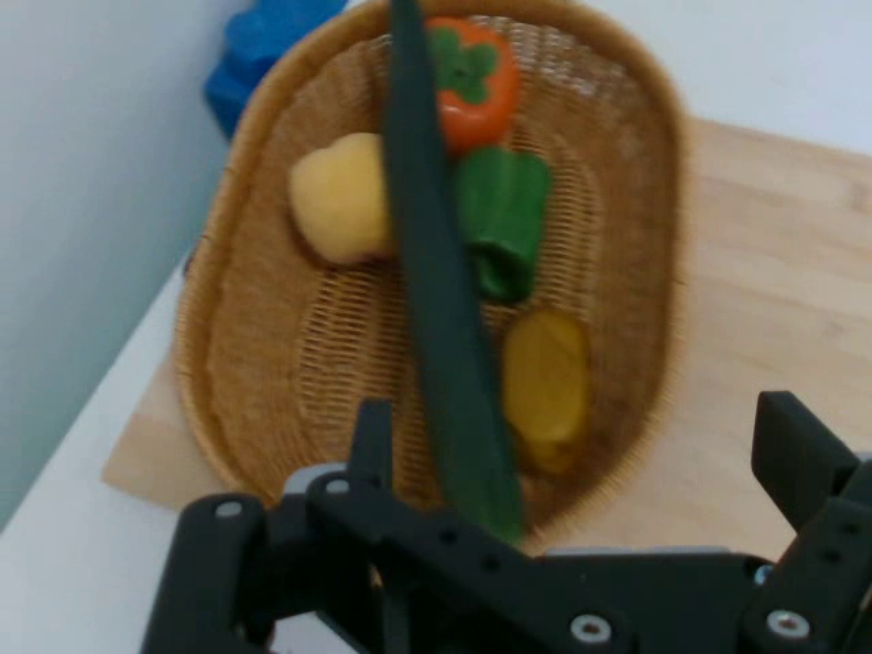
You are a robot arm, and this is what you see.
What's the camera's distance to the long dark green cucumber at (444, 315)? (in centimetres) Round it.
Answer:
Close to 40 cm.
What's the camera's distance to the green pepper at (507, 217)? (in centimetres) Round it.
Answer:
Close to 46 cm.
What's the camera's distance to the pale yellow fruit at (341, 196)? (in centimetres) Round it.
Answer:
Close to 46 cm.
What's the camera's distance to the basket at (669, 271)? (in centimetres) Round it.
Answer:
Close to 44 cm.
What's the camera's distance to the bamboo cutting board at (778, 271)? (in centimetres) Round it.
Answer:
Close to 51 cm.
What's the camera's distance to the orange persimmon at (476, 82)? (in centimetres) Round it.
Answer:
Close to 50 cm.
